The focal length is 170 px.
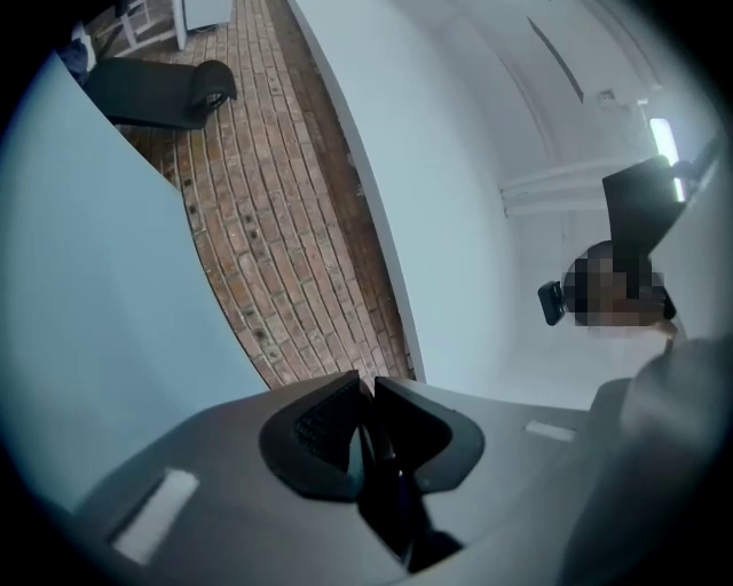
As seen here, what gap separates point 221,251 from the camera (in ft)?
1.579

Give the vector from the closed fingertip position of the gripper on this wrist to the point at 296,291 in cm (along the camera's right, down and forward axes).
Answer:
(-27.1, -5.3, 51.8)

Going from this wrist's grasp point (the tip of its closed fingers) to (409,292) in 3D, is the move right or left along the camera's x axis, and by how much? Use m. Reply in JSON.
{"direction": "right", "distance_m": 0.177}

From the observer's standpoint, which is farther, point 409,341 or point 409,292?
point 409,341

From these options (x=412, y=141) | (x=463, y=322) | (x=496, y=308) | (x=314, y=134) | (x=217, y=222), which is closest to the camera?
(x=217, y=222)

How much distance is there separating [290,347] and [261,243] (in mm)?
407

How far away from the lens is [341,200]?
0.671m

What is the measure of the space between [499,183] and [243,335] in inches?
79.94

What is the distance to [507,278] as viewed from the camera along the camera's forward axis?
129.6 centimetres

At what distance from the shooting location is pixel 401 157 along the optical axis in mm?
627

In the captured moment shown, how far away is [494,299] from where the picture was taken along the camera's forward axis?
1.166m

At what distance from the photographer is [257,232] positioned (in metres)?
0.534

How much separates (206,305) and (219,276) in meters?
0.106

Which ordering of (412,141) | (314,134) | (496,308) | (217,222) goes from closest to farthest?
(217,222) < (314,134) < (412,141) < (496,308)

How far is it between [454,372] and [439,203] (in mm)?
1017

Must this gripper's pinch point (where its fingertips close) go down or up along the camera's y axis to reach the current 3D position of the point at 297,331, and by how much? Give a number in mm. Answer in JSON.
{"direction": "down", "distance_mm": 104}

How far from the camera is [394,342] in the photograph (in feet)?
2.953

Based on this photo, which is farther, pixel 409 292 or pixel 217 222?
pixel 409 292

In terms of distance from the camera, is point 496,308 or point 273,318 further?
point 496,308

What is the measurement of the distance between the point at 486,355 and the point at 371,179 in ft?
4.935

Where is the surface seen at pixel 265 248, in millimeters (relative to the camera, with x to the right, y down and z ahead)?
(-357, -150, 556)

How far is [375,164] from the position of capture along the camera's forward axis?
1.896 ft

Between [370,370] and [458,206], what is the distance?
3.291ft

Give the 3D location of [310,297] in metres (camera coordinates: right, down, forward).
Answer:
(-0.214, 0.023, 0.658)

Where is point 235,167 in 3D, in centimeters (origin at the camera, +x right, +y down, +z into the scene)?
(-46.9, -44.6, 45.6)

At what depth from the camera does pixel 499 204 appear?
1135mm

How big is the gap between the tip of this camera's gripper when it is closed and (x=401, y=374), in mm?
979
